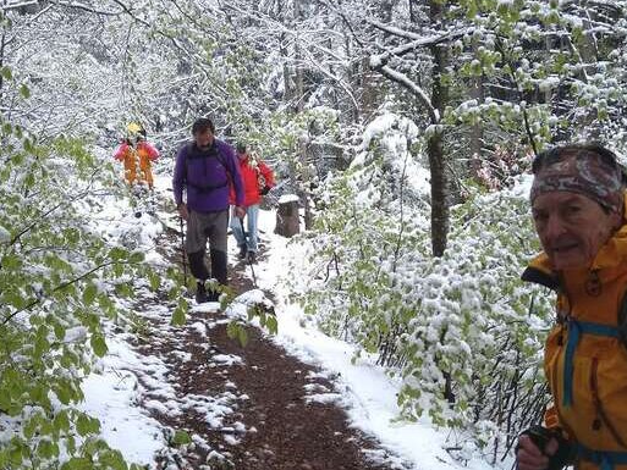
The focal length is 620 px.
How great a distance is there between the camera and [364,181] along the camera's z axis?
8639 mm

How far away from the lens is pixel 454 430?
5.23 m

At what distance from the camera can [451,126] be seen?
5.55m

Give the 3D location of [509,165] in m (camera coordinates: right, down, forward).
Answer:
(3.06, -1.09, 9.91)

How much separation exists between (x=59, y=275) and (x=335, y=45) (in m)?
17.0

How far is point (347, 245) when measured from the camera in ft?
27.0

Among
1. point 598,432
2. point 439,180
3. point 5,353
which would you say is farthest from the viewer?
point 439,180

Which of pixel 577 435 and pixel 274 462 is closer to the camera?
pixel 577 435

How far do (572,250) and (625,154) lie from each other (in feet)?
15.4

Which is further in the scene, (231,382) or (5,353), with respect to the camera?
(231,382)

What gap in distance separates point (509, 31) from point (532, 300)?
6.88 feet

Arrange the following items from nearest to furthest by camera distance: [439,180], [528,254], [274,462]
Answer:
1. [274,462]
2. [528,254]
3. [439,180]

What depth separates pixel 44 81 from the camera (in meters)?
10.2

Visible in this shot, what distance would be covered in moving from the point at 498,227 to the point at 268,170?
689cm

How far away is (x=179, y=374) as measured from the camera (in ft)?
20.1

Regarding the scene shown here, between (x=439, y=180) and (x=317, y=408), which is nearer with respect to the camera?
(x=317, y=408)

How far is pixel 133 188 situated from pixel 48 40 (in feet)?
16.7

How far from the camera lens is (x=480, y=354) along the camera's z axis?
5291 mm

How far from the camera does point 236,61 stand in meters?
4.57

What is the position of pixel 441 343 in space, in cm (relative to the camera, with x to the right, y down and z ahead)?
(104, 88, 510)

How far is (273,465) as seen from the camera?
4628mm

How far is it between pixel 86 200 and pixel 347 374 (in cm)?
313

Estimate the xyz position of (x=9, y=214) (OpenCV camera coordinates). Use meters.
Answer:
(-1.74, -0.12, 3.43)
